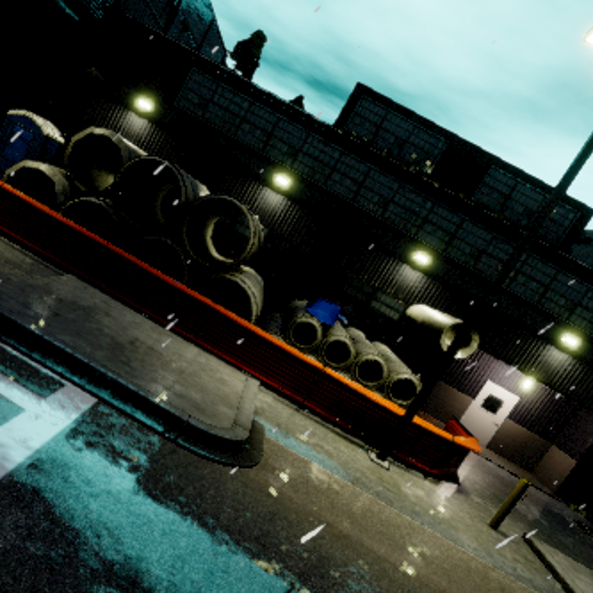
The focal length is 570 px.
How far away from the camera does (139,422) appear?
8.30m

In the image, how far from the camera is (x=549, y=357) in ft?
75.2

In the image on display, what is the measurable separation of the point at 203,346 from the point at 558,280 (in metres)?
14.9

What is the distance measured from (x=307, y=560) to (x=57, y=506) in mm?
3526

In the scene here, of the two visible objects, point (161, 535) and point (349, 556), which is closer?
point (161, 535)

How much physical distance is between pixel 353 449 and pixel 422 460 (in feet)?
6.80

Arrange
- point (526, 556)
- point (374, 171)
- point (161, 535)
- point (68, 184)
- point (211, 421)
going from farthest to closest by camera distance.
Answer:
point (374, 171) → point (68, 184) → point (526, 556) → point (211, 421) → point (161, 535)

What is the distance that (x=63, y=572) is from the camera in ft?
15.0

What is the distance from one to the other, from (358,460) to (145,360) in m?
5.41

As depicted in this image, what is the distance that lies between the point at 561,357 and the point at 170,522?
1998 cm

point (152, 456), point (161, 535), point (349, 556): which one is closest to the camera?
point (161, 535)

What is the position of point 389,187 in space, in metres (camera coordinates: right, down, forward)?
(3.23, -3.93, 22.45)

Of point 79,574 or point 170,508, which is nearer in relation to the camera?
point 79,574

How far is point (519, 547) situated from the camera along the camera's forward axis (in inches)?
530

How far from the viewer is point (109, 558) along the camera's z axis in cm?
511

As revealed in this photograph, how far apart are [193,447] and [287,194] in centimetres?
1510

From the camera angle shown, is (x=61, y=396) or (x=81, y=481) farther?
(x=61, y=396)

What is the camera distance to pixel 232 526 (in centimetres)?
707

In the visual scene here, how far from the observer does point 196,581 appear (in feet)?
18.3

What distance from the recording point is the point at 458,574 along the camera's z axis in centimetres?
1008

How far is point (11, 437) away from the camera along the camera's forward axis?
6004 millimetres

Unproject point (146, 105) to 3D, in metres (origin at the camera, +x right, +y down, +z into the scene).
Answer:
(-5.81, -7.19, 21.65)

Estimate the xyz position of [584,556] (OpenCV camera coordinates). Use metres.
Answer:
(7.62, 7.11, 16.40)
